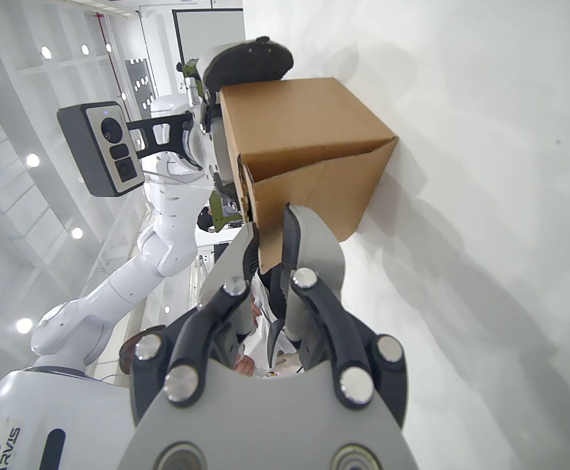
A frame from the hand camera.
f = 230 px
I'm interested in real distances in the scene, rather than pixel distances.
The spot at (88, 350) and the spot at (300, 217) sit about 61.8 cm from each other.
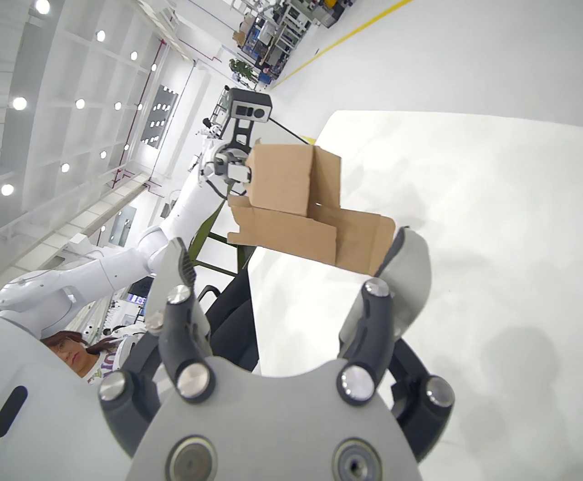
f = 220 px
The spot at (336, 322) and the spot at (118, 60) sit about 650.6 cm from each other.
